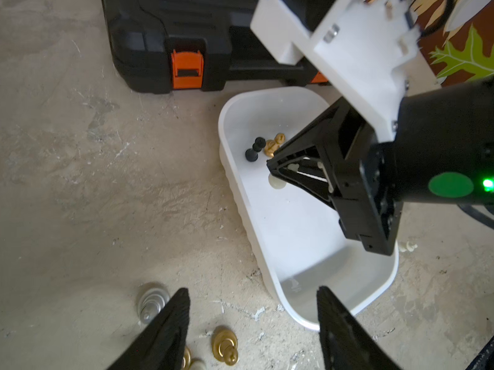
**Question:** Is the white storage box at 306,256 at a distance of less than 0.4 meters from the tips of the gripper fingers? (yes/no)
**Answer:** yes

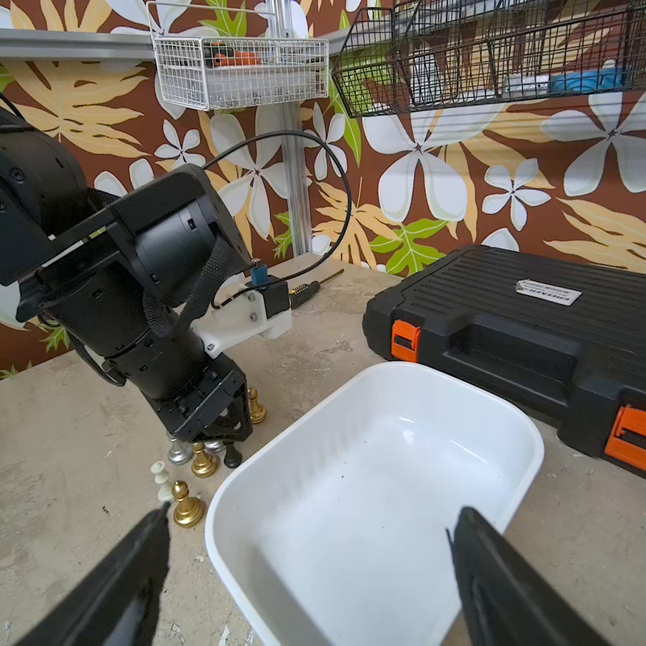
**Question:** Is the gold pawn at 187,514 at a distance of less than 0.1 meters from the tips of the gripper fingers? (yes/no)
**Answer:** no

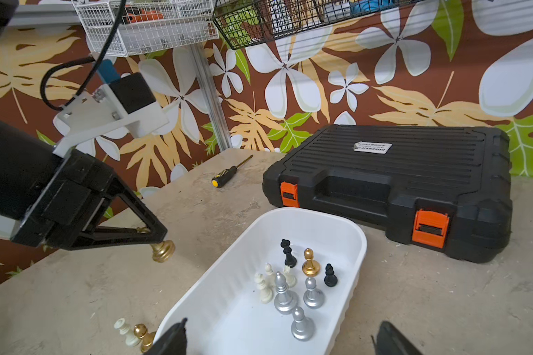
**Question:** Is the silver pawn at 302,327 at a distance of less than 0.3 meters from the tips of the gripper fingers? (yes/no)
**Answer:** yes

